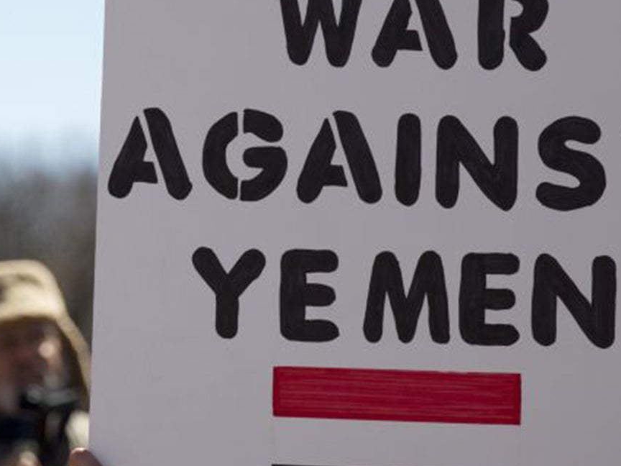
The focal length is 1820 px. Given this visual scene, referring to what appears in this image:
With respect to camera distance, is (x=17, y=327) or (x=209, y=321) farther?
(x=17, y=327)

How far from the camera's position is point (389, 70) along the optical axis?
250cm

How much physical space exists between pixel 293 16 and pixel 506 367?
0.56 meters

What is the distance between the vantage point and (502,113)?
2491 millimetres

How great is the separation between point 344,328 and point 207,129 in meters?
0.33

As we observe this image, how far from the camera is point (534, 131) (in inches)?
97.9

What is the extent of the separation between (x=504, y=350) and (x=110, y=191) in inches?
22.6

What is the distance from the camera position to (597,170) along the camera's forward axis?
247 centimetres

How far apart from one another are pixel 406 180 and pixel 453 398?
0.30m

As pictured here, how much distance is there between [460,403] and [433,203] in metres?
0.27

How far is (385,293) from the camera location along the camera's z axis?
2469 mm

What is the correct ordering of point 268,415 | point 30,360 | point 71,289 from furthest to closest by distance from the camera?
1. point 71,289
2. point 30,360
3. point 268,415

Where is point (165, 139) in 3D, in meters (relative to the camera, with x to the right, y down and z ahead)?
(-0.20, -0.13, 2.48)

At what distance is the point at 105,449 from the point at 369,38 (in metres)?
0.67

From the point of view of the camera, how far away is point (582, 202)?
2.47m

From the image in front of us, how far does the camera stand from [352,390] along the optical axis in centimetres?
246

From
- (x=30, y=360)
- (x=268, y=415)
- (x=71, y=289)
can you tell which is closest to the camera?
(x=268, y=415)

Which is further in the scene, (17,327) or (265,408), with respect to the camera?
(17,327)

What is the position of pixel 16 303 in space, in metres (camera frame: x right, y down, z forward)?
(-0.79, 0.19, 4.90)

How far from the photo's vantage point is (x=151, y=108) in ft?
8.16

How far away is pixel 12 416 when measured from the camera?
476 centimetres

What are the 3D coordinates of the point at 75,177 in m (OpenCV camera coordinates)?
(-7.41, -1.74, 57.25)

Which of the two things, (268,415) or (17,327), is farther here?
(17,327)
